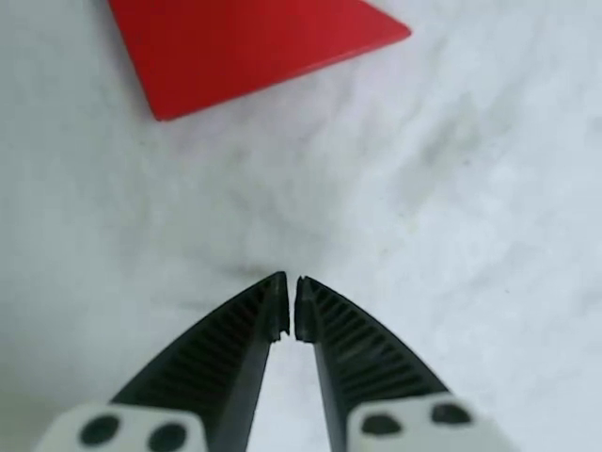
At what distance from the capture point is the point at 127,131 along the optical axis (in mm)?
114

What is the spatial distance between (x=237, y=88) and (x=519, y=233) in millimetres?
91

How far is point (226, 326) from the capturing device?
0.101 meters

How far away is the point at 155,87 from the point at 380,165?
0.203 ft

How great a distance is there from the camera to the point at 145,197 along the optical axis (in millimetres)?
119

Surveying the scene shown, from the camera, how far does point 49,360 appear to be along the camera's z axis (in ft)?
0.422

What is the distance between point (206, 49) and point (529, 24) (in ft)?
0.277

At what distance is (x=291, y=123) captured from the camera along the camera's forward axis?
0.116 meters

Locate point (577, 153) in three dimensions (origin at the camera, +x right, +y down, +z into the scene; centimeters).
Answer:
(7.6, -2.1, 12.2)

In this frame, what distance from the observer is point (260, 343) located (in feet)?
0.338

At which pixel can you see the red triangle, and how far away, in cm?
[245,47], 10.3 cm

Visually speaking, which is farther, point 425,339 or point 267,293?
point 425,339

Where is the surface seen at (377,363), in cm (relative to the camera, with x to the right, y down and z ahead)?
(1.4, 2.8, 8.9)

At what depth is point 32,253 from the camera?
0.121 meters

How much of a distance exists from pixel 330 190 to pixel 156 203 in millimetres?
49

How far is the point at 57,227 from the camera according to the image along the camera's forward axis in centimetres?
11.9

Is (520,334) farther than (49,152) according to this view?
Yes

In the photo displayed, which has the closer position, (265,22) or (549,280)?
(265,22)
